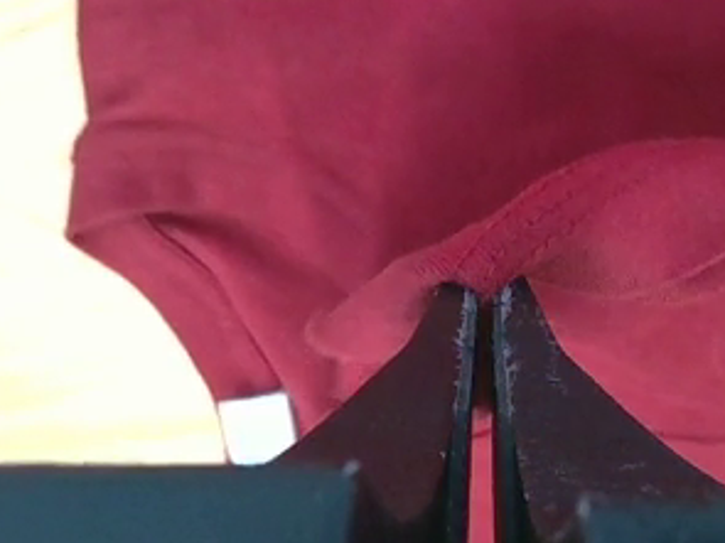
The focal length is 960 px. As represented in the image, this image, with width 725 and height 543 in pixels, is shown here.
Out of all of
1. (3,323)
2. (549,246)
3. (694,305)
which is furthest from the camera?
(3,323)

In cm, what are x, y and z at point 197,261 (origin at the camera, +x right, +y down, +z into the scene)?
(-4.9, -0.4, 30.2)

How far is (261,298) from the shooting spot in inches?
11.71

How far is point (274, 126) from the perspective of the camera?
27.6 cm

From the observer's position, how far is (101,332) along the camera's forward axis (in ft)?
1.06

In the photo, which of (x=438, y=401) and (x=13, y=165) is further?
(x=13, y=165)

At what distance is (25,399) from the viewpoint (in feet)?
1.13

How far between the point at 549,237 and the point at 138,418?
209 millimetres

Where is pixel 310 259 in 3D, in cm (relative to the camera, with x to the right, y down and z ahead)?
(-1.5, -0.4, 29.0)

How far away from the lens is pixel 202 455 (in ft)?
1.09

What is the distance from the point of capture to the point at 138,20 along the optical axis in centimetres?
27.3

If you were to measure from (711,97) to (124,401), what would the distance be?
0.21 meters

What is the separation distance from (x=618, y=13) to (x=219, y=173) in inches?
4.89

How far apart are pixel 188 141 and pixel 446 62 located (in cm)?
8.1

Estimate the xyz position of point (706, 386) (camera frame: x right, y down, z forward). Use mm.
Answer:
(91, 31, 250)

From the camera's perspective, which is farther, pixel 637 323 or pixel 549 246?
pixel 637 323

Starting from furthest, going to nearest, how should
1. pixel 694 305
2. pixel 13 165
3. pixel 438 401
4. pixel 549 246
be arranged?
pixel 13 165 > pixel 694 305 > pixel 549 246 > pixel 438 401

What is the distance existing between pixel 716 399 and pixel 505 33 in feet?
0.37

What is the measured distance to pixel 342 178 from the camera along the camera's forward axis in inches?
10.88

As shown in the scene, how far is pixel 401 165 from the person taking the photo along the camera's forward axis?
0.27 metres

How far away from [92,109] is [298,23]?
71 millimetres

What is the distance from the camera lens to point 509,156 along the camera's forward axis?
10.15 inches

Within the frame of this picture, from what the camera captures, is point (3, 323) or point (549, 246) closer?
point (549, 246)
